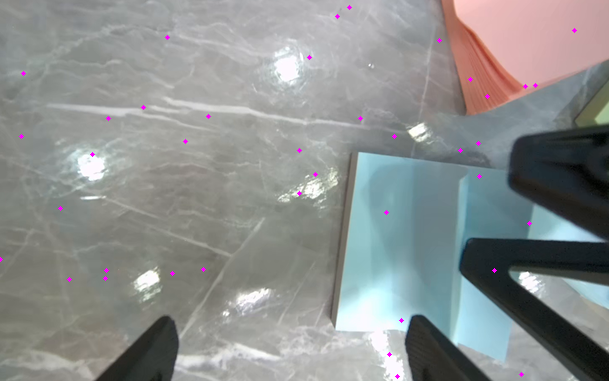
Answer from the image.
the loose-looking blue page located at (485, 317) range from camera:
13 cm.
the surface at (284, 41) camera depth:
11 cm.
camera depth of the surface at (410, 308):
14 cm.
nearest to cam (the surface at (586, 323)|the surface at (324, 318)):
The surface at (324, 318).
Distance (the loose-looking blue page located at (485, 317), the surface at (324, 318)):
7 cm.
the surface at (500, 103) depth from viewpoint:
12 cm.
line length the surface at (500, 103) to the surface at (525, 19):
4 cm.
